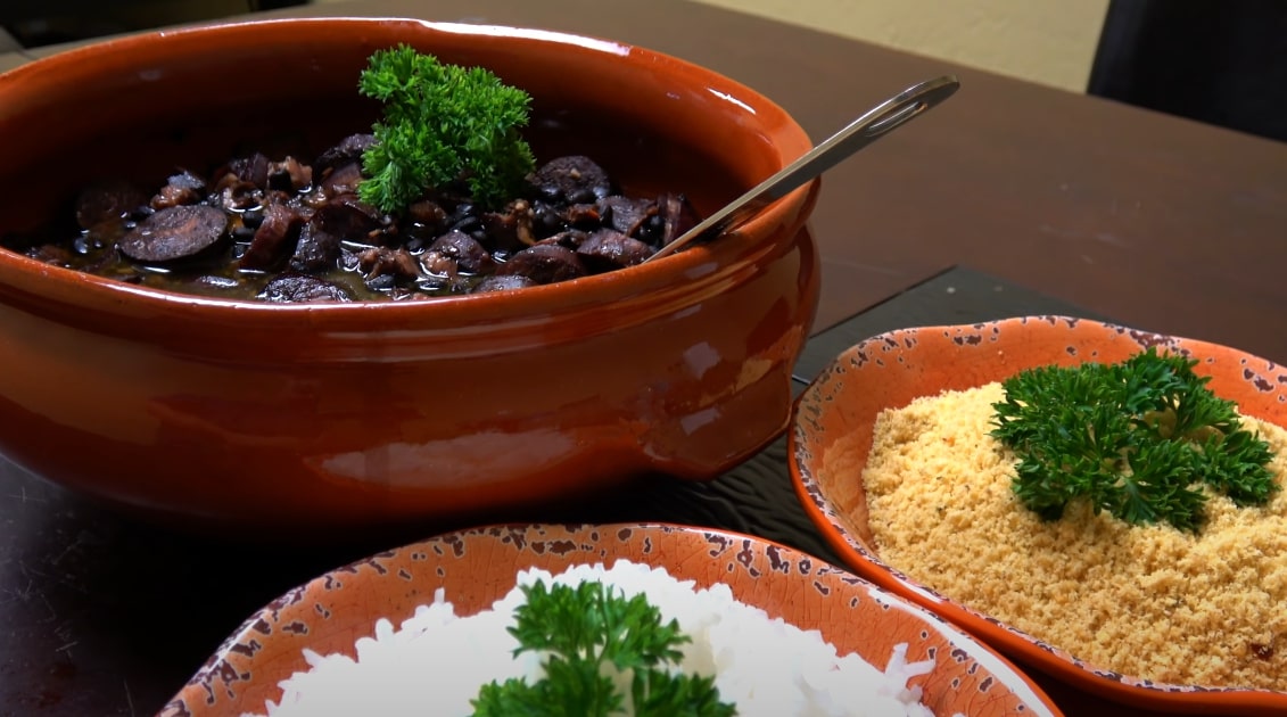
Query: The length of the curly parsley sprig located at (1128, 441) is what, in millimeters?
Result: around 73 millimetres
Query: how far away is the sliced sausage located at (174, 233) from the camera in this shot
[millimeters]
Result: around 502 millimetres
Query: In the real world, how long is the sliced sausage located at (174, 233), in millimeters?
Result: around 32 millimetres
